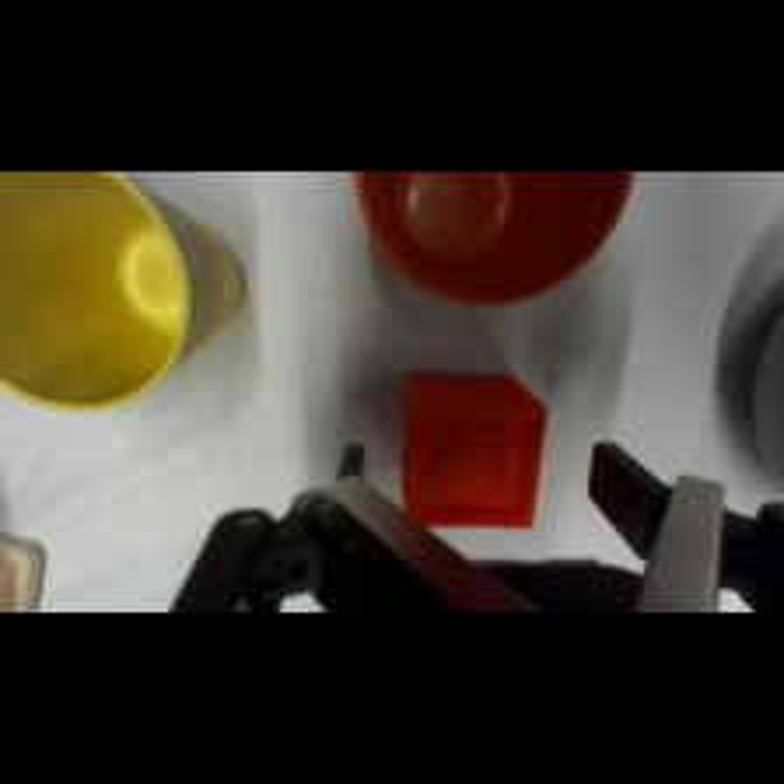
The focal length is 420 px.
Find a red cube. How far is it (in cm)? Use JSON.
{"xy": [474, 449], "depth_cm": 17.7}
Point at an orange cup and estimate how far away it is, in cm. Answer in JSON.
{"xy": [491, 225], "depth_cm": 19.5}
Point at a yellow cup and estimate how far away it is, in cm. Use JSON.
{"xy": [96, 288], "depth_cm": 18.6}
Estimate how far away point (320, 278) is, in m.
0.20
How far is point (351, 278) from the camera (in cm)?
20.3
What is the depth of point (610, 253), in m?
0.20
